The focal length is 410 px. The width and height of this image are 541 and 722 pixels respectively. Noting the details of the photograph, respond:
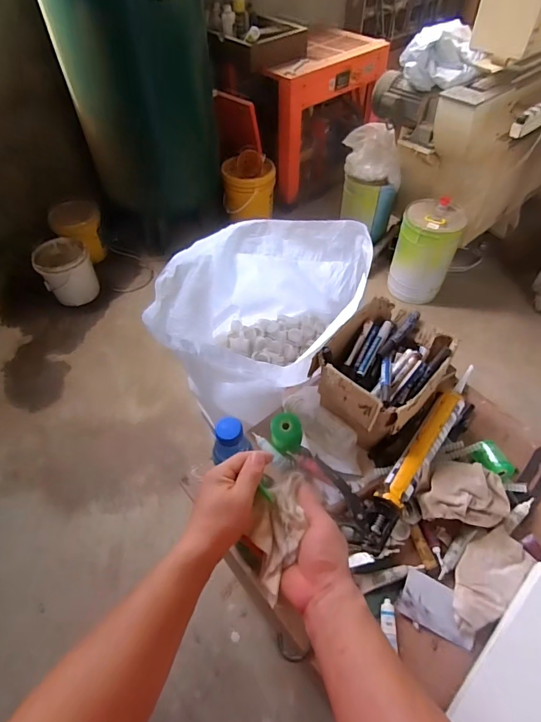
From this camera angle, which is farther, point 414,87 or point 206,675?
point 414,87

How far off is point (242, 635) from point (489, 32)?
2.554 metres

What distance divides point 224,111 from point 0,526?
235.9 centimetres

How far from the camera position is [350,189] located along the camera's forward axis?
2273 millimetres

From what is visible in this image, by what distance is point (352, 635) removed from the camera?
374mm

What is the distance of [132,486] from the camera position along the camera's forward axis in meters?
1.647

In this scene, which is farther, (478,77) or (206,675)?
(478,77)

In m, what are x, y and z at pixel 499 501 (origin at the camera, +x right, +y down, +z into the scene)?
(0.385, 0.236, 0.684)

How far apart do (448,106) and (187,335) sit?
160.7cm

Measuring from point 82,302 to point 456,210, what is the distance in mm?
2077

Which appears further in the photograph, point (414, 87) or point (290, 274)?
point (414, 87)

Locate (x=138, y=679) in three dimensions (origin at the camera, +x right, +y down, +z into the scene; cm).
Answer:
(-11.3, 27.3, 34.9)

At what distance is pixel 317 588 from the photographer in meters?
0.418

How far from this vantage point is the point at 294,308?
1.208 meters

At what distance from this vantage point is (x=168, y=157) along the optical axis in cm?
231.2

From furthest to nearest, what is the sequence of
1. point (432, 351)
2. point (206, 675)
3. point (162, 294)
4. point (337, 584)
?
1. point (206, 675)
2. point (162, 294)
3. point (432, 351)
4. point (337, 584)

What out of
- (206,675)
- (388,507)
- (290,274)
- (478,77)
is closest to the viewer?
(388,507)

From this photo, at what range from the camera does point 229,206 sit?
8.642ft

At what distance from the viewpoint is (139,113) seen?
210.7cm

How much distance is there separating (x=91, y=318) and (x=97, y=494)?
102.9 centimetres

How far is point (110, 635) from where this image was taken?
1.189 ft

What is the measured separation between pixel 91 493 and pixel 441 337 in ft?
4.789

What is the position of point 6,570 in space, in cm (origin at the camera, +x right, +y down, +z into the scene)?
(-93.6, 74.2, 145.2)
